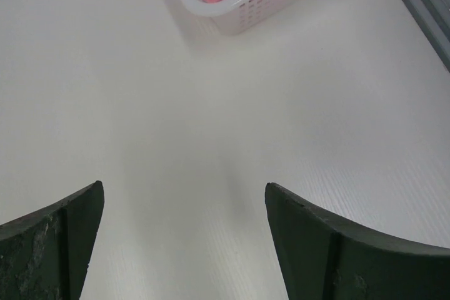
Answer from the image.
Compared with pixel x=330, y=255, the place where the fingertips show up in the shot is higher.
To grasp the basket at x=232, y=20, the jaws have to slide right.
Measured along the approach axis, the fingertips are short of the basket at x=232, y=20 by 9.8 inches.
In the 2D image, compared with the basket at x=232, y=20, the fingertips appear lower.
